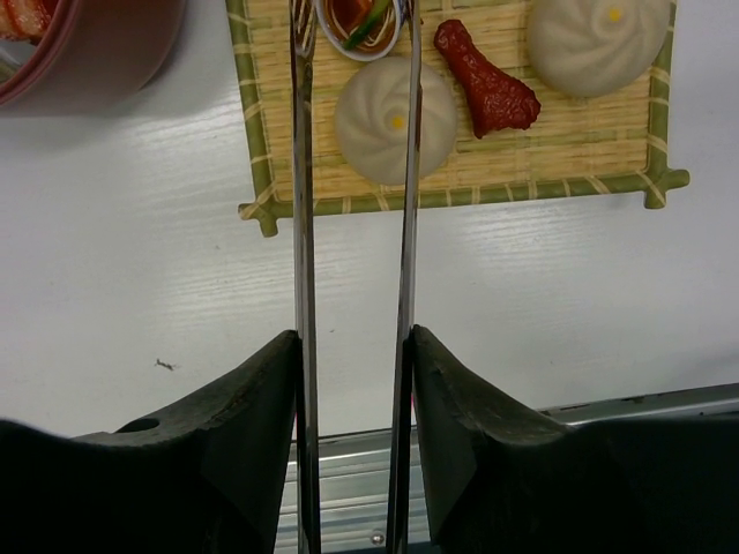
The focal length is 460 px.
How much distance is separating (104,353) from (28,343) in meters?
0.051

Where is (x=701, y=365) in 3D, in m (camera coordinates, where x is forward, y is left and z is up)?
(0.287, -0.210, -0.054)

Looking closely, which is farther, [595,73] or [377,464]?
[377,464]

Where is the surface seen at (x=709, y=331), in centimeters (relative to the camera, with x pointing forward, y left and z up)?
(27.9, -20.9, -3.2)

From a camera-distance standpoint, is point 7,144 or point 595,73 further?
point 7,144

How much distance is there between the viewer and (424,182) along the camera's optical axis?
245 mm

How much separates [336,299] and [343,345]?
0.032m

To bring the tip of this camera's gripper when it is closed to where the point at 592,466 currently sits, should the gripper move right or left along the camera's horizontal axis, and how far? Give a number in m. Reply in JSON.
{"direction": "right", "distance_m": 0.021}

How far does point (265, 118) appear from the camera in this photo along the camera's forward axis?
9.25 inches

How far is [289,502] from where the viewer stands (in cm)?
9.6

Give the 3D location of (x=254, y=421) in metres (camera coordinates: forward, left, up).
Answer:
(0.077, 0.020, -0.024)

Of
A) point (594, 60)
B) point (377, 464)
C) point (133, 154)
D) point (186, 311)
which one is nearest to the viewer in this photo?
point (594, 60)

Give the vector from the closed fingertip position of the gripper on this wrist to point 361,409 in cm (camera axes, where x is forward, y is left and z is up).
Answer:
(16.0, 0.1, -6.8)

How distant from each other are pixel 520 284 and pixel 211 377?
20.8 centimetres

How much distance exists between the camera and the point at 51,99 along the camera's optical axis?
17.8cm

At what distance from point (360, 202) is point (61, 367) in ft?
0.773

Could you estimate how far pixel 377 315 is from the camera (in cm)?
28.4

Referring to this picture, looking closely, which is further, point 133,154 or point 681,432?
point 133,154

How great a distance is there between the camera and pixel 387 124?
0.669ft

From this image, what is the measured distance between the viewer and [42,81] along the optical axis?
15.9cm

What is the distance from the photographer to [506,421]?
0.248ft

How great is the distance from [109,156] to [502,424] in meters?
0.266

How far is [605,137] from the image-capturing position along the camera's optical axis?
0.230 m

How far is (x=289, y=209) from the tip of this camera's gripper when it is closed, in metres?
0.116

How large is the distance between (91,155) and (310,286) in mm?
144

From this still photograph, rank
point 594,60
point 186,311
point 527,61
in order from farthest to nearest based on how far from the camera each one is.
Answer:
point 186,311 > point 527,61 > point 594,60

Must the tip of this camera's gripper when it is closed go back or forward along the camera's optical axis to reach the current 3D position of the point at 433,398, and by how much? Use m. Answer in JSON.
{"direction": "back", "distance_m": 0.061}
